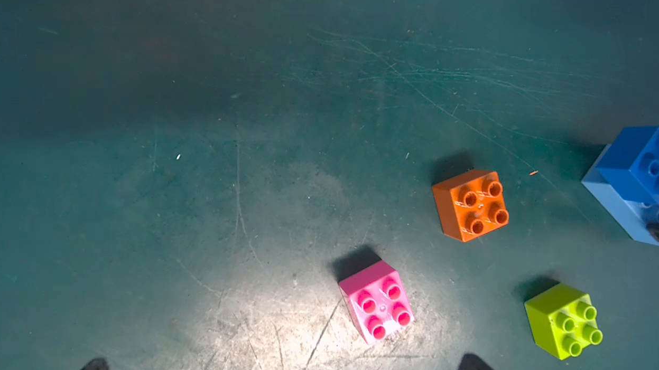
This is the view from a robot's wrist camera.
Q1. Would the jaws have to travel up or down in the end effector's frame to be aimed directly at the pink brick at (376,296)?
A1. Move down.

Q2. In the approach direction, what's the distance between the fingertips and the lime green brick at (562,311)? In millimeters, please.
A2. Roughly 94 mm ahead of the tips.

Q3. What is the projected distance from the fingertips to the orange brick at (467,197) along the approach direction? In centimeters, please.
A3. 10.6 cm in the pointing direction.

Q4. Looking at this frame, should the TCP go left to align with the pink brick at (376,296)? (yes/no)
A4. No

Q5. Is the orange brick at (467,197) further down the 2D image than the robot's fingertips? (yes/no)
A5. No.

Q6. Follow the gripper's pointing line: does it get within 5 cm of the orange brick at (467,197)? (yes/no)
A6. No

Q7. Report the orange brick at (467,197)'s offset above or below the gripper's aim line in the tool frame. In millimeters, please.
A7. Shift 25 mm down.

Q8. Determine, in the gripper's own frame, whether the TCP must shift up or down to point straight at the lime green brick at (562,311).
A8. Shift down.

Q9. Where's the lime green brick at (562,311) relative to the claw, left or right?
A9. Right, as far as I can tell.

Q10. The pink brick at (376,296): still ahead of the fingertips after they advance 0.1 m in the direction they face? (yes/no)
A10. No

